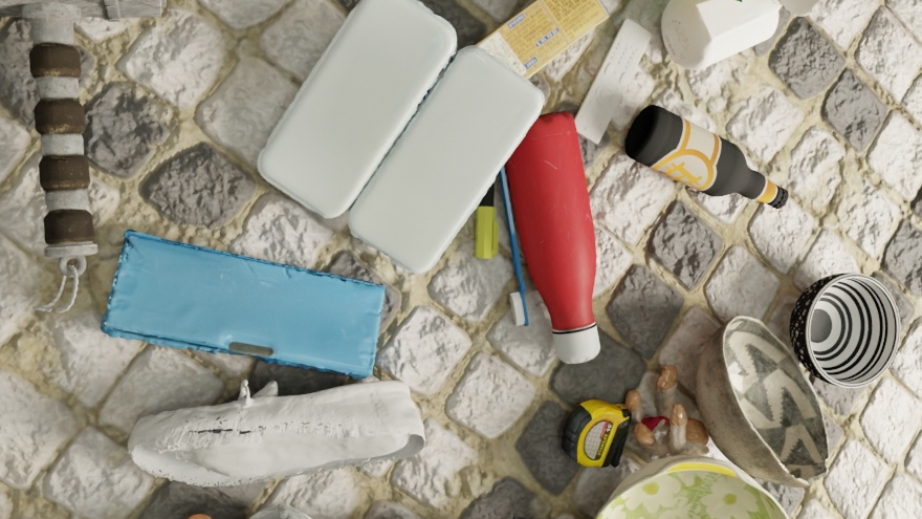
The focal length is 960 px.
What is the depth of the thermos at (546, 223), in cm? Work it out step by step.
Opposite edges: (538, 117), (581, 364)
Real span across the line of sight ≈ 24.0 cm
Span in the image = √((581 − 538)² + (364 − 117)²) = 251 px
Depth = focal length × real span / span in the image = 960 × 24.0 / 251 = 91.8 cm
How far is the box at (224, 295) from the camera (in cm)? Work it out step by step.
Opposite edges: (113, 282), (378, 339)
Real span across the line of sight ≈ 23.5 cm
Span in the image = √((378 − 113)² + (339 − 282)²) = 271 px
Depth = focal length × real span / span in the image = 960 × 23.5 / 271 = 83.2 cm
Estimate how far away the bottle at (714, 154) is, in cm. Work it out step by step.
Opposite edges: (630, 125), (785, 202)
Real span across the line of sight ≈ 17.8 cm
Span in the image = √((785 − 630)² + (202 − 125)²) = 173 px
Depth = focal length × real span / span in the image = 960 × 17.8 / 173 = 98.8 cm
